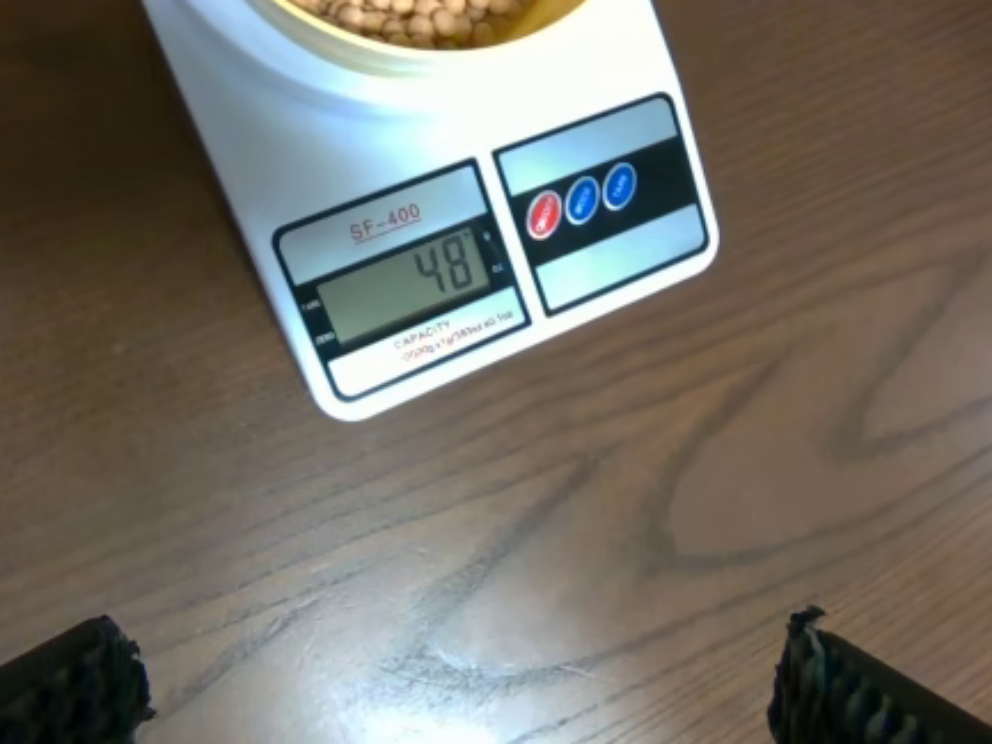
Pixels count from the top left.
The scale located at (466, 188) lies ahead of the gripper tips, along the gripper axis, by 17 centimeters.
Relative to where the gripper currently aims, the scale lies 0 centimeters right and 3 centimeters up.
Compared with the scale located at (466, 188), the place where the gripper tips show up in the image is lower.
